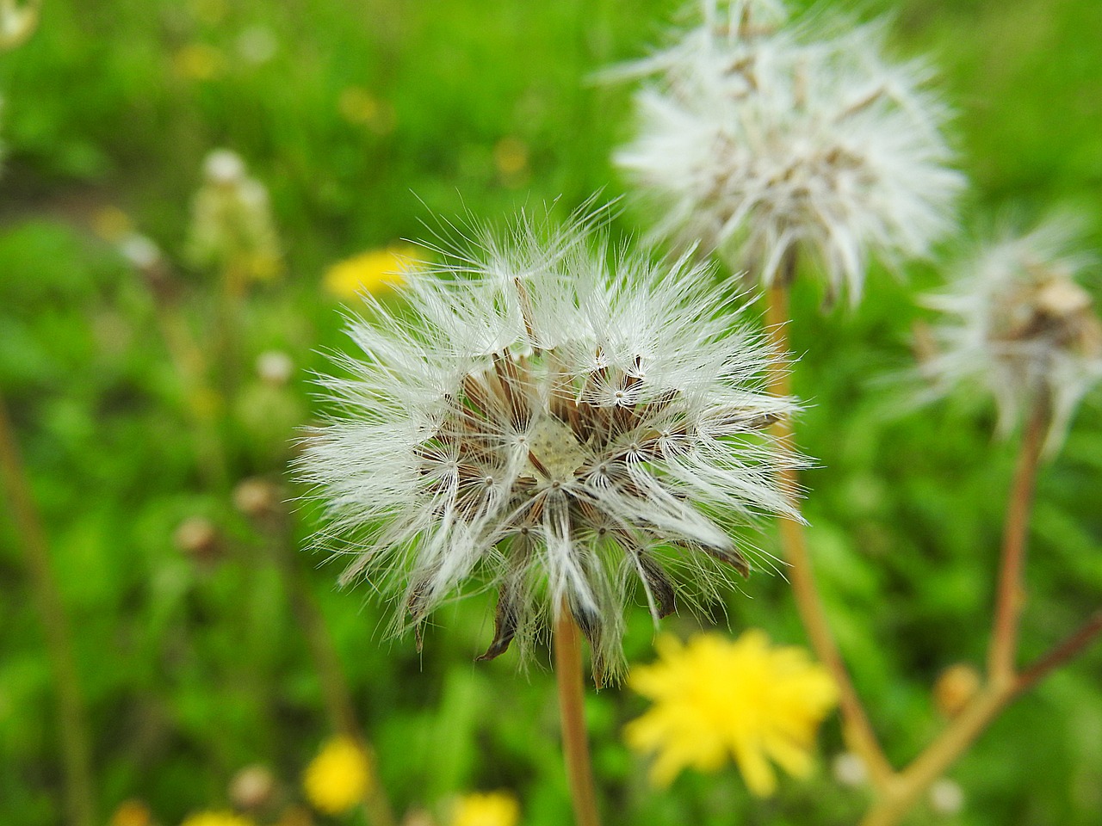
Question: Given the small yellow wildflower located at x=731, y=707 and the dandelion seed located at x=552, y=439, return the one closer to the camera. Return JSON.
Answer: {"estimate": "dandelion seed"}

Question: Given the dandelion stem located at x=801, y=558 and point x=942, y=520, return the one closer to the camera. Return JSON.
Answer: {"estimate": "dandelion stem located at x=801, y=558"}

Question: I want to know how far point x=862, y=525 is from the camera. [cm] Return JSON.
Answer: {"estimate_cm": 14.0}

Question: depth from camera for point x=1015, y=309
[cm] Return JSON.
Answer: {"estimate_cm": 9.1}

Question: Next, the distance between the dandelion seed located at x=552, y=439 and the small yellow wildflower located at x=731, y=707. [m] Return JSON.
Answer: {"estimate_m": 0.055}

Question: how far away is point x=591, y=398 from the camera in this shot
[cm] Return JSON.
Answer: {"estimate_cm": 6.2}

